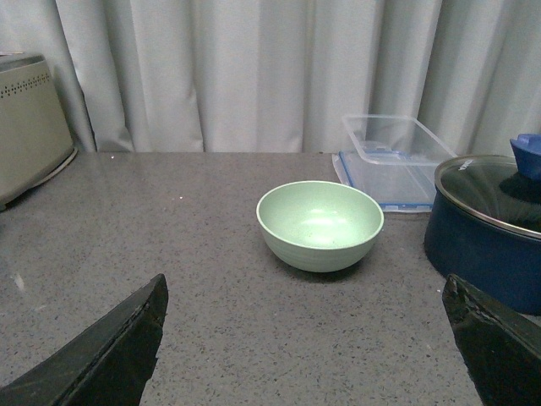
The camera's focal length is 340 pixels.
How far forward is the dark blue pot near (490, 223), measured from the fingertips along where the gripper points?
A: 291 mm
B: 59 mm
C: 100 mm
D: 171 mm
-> D
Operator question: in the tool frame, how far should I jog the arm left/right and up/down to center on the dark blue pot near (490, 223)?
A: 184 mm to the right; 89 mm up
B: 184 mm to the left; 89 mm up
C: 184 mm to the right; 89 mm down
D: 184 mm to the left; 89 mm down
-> C
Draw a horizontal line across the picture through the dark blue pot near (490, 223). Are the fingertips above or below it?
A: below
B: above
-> A
